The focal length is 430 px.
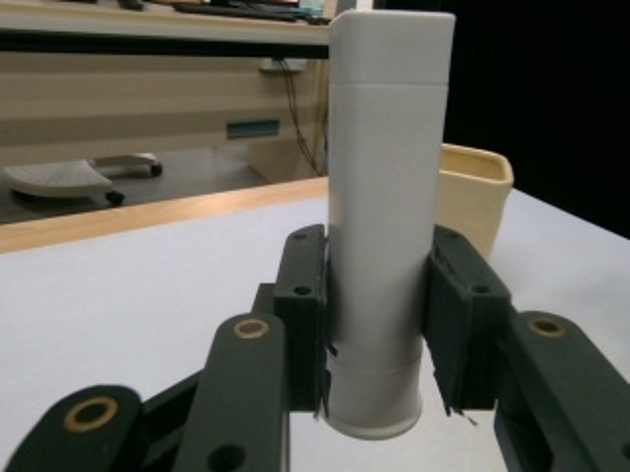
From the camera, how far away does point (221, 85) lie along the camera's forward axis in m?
1.456

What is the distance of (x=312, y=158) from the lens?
177.6 cm

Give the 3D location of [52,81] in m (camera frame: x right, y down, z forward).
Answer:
(-0.734, -0.432, 1.207)

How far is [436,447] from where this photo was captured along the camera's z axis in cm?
23.9

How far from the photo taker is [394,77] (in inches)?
3.00

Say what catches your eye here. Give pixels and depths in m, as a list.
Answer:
- tall white container (388, 211): 0.084 m
- white worktop (58, 325): 0.299 m

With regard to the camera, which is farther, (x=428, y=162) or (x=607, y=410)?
(x=428, y=162)

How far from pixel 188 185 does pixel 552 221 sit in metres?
1.728

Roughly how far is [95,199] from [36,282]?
160.4 cm

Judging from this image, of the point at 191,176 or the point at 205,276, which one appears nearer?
the point at 205,276

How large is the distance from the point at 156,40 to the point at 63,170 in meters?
0.989

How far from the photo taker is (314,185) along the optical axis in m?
0.605

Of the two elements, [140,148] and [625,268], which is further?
[140,148]

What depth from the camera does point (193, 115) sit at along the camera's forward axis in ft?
4.791

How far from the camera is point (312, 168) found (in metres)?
1.796

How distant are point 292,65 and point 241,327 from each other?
1602 mm

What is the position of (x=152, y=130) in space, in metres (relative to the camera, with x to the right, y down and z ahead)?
(-0.534, -0.347, 1.418)

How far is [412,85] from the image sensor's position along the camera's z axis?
0.252ft
